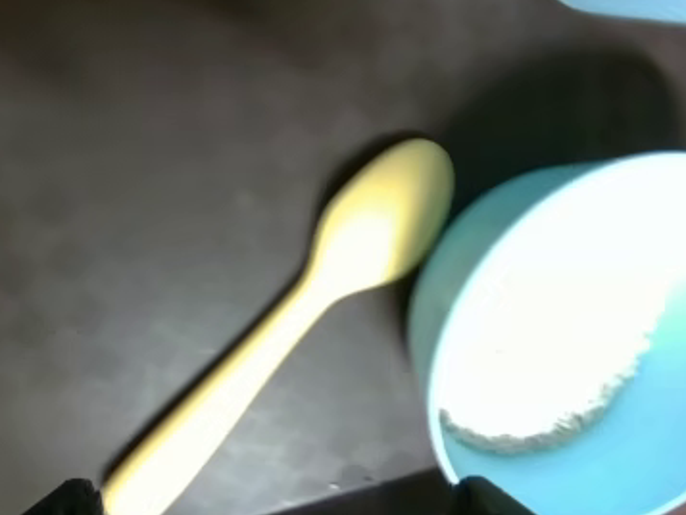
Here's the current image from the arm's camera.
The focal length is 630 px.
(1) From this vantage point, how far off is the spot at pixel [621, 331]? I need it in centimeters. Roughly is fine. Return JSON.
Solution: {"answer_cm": 23}
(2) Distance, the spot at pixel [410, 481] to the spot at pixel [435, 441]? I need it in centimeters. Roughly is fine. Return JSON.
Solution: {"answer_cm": 7}
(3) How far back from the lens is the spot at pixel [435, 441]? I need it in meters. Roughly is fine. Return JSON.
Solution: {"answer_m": 0.17}
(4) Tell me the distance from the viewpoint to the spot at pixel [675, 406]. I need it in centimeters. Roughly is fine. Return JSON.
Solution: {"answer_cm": 22}
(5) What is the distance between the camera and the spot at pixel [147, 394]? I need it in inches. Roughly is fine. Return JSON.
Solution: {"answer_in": 8}
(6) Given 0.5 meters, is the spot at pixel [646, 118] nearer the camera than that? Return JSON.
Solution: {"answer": true}
